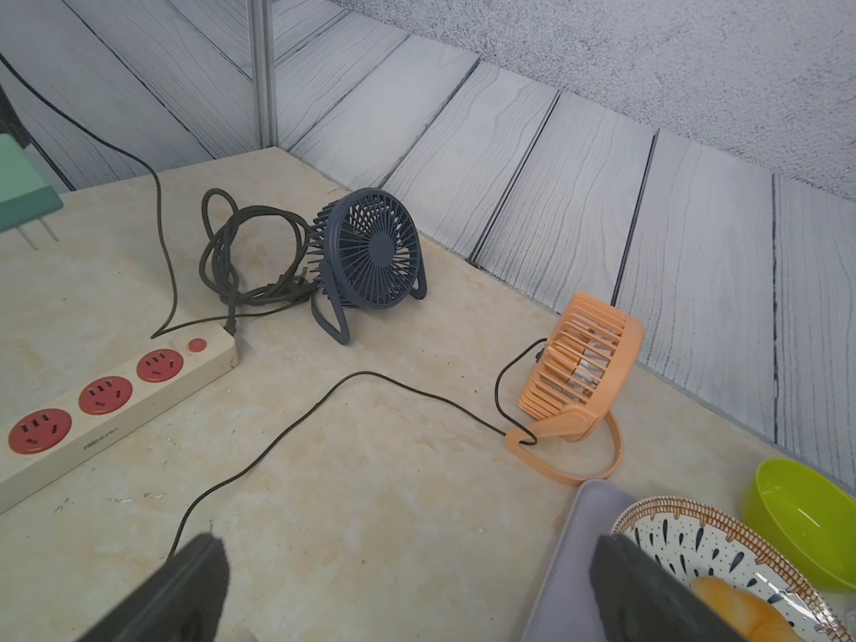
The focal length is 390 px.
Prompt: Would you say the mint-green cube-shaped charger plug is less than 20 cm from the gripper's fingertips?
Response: no

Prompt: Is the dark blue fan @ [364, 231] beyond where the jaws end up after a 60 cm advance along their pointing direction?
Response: no

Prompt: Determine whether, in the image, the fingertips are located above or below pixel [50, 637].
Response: above

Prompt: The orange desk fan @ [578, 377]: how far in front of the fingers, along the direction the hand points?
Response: 21.6 cm

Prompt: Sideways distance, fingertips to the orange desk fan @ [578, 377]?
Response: 13.9 cm to the right

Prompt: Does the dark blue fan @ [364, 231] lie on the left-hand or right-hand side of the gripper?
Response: left

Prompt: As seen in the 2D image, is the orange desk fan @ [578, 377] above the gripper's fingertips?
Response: yes

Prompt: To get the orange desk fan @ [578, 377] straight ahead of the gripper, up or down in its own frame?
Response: down

